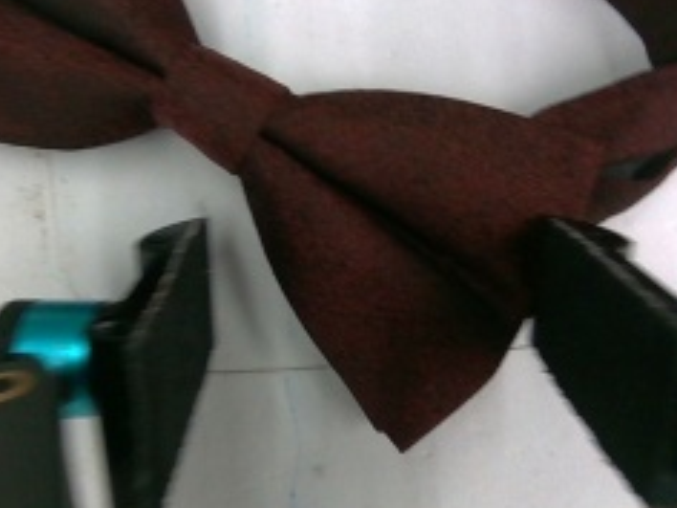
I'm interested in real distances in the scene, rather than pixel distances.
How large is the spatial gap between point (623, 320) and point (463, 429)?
0.049m

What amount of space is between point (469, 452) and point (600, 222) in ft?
0.150

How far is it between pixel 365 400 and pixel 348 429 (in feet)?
0.064

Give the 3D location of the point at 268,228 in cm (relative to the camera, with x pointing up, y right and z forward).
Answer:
(0.4, -1.0, 9.0)

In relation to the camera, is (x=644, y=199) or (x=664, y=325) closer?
(x=664, y=325)

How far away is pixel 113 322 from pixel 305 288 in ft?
0.101

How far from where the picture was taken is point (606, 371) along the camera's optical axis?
0.074 m

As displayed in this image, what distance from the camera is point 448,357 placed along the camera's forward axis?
0.092 m

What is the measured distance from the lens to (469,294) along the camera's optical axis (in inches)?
3.66

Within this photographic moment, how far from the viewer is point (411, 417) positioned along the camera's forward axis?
0.093 meters

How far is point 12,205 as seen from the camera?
10.3 centimetres

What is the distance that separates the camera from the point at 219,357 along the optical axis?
0.107 meters

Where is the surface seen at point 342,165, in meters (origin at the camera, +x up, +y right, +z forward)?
(0.013, 0.001, 0.088)

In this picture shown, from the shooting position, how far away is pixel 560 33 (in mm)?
119

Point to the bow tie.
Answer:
[391, 216]

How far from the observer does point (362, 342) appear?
0.090 metres

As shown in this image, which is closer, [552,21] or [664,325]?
[664,325]

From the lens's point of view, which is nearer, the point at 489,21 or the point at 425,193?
the point at 425,193
